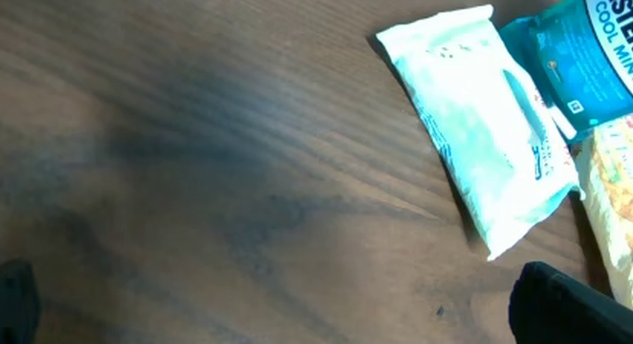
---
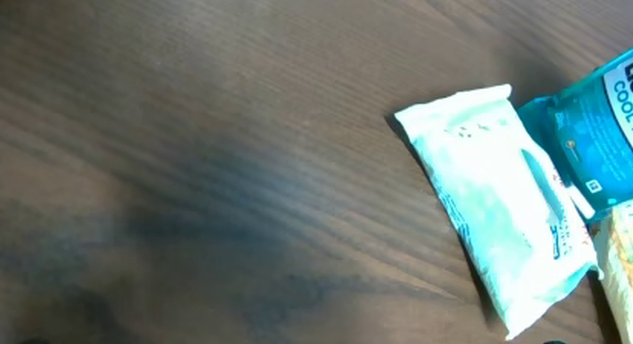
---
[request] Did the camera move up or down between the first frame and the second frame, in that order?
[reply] Up
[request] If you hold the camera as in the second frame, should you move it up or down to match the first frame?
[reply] Down
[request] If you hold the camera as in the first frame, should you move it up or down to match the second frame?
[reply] Up
